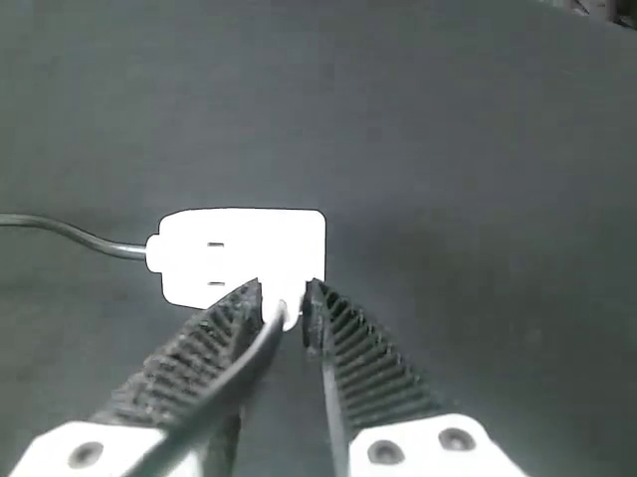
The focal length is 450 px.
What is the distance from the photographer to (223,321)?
0.366 feet

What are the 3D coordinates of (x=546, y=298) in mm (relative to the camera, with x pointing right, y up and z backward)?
(112, -32, -217)

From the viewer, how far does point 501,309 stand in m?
0.216

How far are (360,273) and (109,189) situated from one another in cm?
13.3

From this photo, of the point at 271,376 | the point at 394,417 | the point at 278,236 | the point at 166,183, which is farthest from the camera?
the point at 166,183

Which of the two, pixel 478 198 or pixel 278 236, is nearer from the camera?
pixel 278 236

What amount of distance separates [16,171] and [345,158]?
16.8 cm

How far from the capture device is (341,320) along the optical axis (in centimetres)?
11.4

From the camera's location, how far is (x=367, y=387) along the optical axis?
91 millimetres

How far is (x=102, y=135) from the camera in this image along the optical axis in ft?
0.772

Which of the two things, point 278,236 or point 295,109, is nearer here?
point 278,236

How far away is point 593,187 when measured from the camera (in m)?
0.229

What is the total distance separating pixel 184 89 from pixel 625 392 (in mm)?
261

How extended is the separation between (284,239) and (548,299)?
0.488 ft

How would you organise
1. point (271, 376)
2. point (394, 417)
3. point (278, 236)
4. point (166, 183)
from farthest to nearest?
point (166, 183) → point (271, 376) → point (278, 236) → point (394, 417)

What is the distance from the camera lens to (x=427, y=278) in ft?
0.718

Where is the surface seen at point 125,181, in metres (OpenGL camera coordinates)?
(-0.095, 0.026, -0.230)

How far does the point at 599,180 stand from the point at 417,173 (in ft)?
0.301

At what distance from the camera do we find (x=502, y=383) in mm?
208

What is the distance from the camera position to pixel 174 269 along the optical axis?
0.144m

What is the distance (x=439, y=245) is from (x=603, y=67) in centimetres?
13.6

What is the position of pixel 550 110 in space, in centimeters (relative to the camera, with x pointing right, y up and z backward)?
(12.5, 6.4, -23.8)
